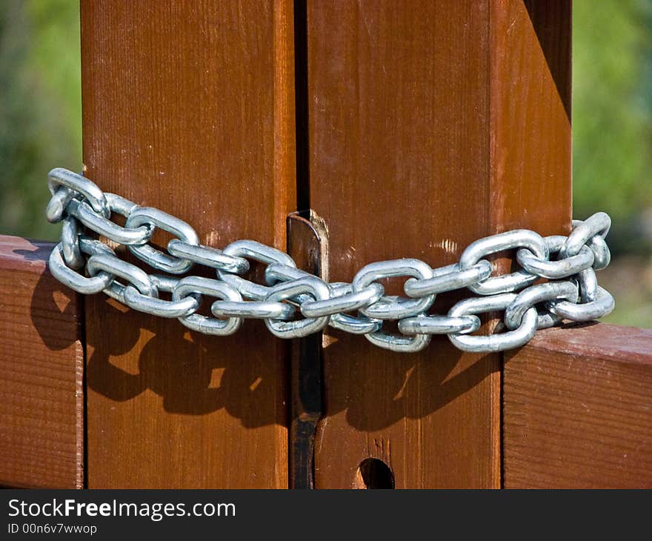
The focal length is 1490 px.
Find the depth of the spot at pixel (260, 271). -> 69.2 centimetres.
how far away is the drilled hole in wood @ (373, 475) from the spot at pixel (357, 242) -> 11.4 centimetres.
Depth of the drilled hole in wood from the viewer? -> 71.2 centimetres.
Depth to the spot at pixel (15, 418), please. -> 76.8 centimetres.
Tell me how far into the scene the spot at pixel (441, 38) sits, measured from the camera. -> 65.5 centimetres.
